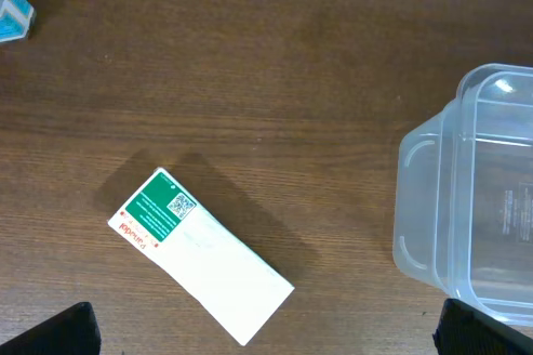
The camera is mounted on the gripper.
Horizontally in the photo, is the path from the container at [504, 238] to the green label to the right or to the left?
left
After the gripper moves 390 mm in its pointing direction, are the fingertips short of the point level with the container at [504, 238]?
Nope
